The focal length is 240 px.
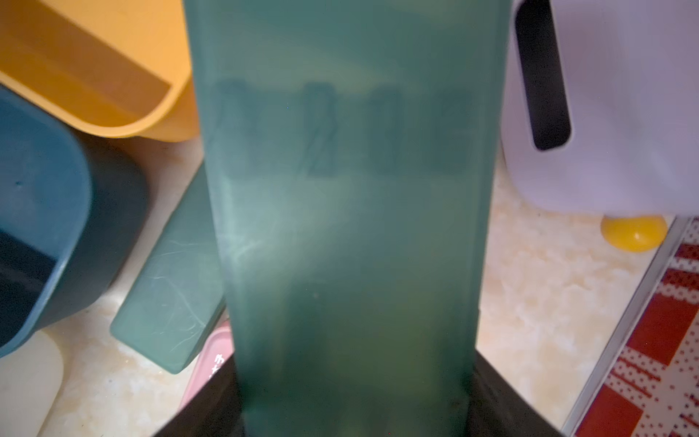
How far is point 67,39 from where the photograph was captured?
0.213 m

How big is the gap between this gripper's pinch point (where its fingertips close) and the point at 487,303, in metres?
0.188

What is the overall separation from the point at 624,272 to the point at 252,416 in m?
0.331

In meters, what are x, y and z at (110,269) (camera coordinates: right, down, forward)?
(-0.201, 0.042, 0.204)

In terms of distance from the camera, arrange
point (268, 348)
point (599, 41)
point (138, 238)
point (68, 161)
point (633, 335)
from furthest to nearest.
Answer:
point (633, 335) > point (138, 238) > point (68, 161) > point (599, 41) > point (268, 348)

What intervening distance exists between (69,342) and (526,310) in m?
0.427

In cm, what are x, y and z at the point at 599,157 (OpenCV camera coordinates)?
(14.8, -3.2, 14.6)

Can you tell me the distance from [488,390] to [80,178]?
0.242 m

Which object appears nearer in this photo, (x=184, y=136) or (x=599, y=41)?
(x=599, y=41)

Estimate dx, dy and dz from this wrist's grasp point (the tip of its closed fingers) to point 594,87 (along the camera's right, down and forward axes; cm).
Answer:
(13.8, -11.8, 4.4)

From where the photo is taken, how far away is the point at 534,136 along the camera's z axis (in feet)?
0.614

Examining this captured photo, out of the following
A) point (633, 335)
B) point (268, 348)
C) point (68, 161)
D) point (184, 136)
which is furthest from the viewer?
point (633, 335)

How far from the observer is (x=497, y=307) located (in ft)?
0.758

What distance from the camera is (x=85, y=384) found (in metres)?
0.227

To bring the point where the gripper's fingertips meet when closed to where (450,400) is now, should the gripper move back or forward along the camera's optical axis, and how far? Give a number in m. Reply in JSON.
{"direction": "back", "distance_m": 0.022}

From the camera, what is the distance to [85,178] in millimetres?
158

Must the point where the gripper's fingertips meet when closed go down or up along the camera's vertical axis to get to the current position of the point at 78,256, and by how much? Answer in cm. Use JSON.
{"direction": "up", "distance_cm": 2.4}

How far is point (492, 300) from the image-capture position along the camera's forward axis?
0.757ft

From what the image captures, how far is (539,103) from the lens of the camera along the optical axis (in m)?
0.177

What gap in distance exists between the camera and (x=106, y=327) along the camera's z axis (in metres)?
0.226

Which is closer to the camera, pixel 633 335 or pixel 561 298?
pixel 561 298

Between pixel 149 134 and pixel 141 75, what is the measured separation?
0.089m

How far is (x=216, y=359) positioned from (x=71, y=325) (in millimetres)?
143

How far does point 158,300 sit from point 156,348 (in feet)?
0.122

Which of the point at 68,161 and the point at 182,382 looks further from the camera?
the point at 182,382

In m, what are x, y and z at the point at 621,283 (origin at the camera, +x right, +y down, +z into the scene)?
(0.257, 0.061, 0.233)

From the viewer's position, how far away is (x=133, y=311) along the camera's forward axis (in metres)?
0.202
